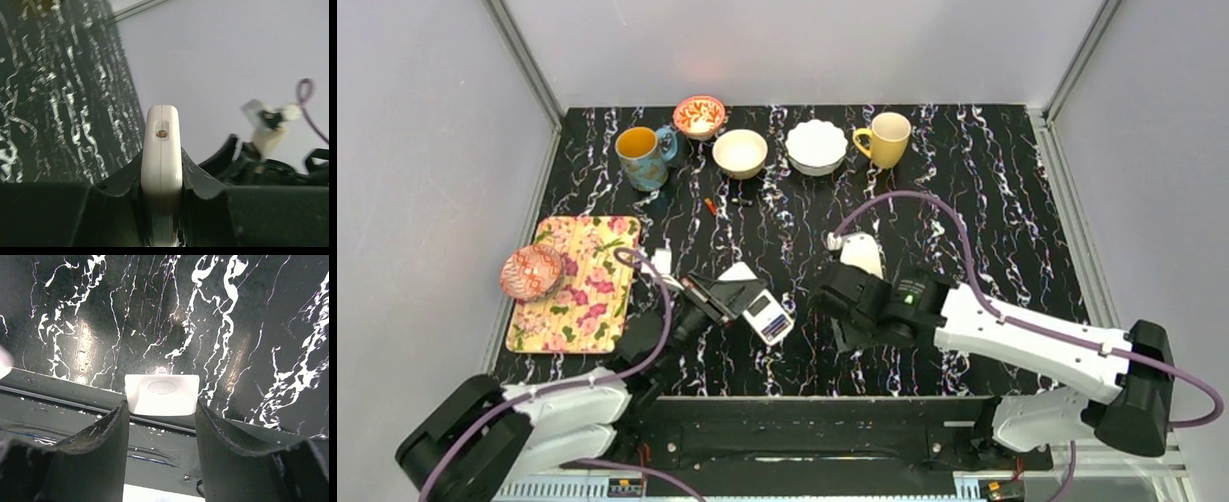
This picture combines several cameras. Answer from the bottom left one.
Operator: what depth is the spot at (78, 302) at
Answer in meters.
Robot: 0.254 meters
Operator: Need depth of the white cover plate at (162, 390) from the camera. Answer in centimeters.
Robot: 13.7 centimeters
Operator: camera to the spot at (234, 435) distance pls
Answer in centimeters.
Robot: 8.4 centimeters
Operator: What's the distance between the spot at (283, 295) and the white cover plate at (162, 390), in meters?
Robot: 0.227 meters
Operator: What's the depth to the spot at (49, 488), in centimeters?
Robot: 4.7 centimeters
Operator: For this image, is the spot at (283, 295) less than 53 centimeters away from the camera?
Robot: yes
